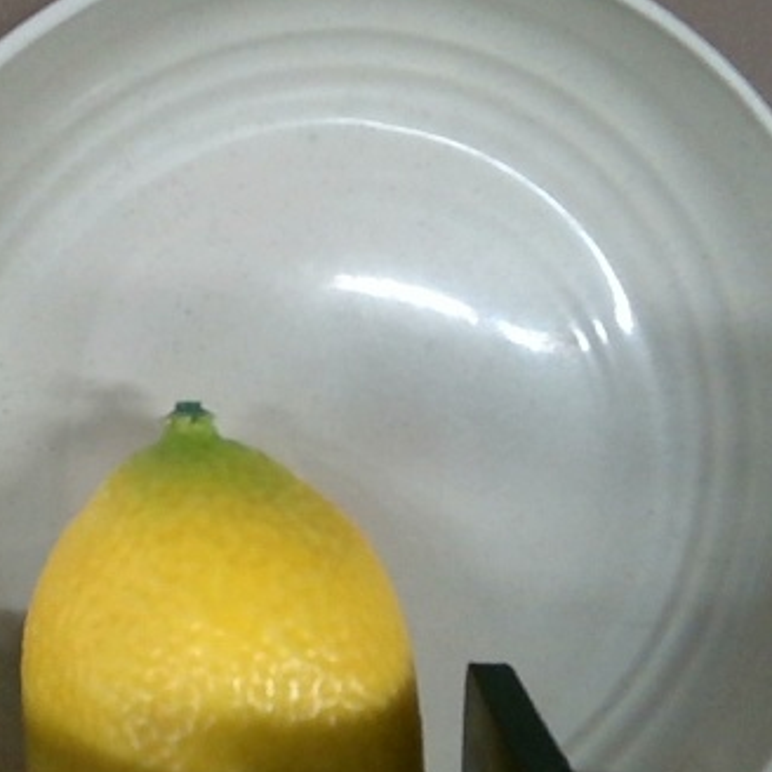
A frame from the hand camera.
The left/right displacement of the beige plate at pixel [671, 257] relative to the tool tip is 9.0 cm right.
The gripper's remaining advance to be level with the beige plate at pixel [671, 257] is 1.7 cm.
